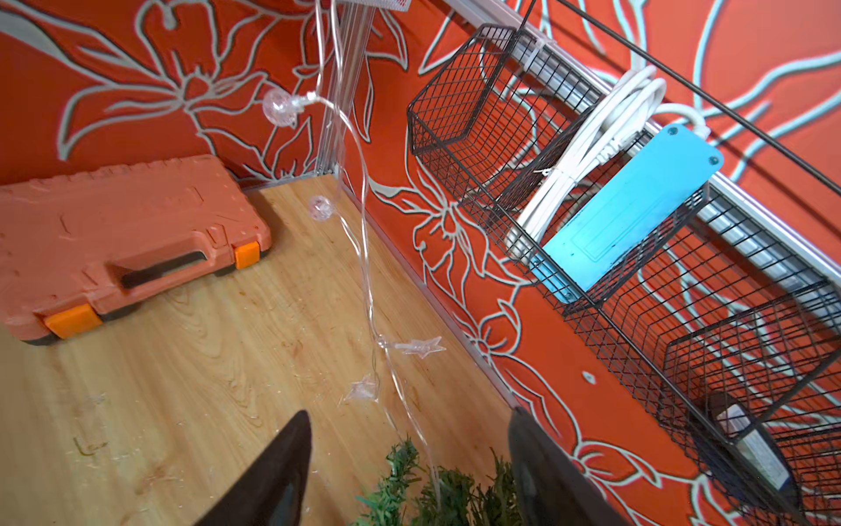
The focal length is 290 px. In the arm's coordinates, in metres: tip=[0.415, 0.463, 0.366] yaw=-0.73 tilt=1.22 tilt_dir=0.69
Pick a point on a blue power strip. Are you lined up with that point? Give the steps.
Blue power strip: pixel (627, 204)
Spot straight below the gripper: (295, 505)
Offset right in the image ≈ 0.185 m
Offset up in the image ≈ 0.171 m
Image right, in the arm's axes = (cos(yaw), sin(yaw)) = (cos(-0.73), sin(-0.73)) = (0.745, -0.667)
Image up, in the arm's axes = (-sin(yaw), cos(yaw)) = (0.667, 0.745)
Move = offset right × image right + offset up × image up = 0.185 × (0.745, -0.667) + 0.171 × (0.667, 0.745) = (0.252, 0.004) m
Target = tip + move = (0.415, 0.463) + (0.252, 0.004) = (0.667, 0.467) m
Length of the move = √(0.252² + 0.004²) = 0.252 m
Lined up (within 0.02 m)? 0.252 ≥ 0.02, so no
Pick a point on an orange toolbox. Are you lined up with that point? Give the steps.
Orange toolbox: pixel (123, 246)
Spot straight below the gripper: (295, 505)
Offset right in the image ≈ -0.270 m
Offset up in the image ≈ 0.221 m
Image right, in the arm's axes = (cos(yaw), sin(yaw)) = (cos(-0.73), sin(-0.73)) = (0.745, -0.667)
Image up, in the arm's axes = (-sin(yaw), cos(yaw)) = (0.667, 0.745)
Move = offset right × image right + offset up × image up = -0.270 × (0.745, -0.667) + 0.221 × (0.667, 0.745) = (-0.054, 0.345) m
Target = tip + move = (0.415, 0.463) + (-0.054, 0.345) = (0.361, 0.808) m
Length of the move = √((-0.054)² + 0.345²) = 0.349 m
Lined up (within 0.02 m)? 0.349 ≥ 0.02, so no
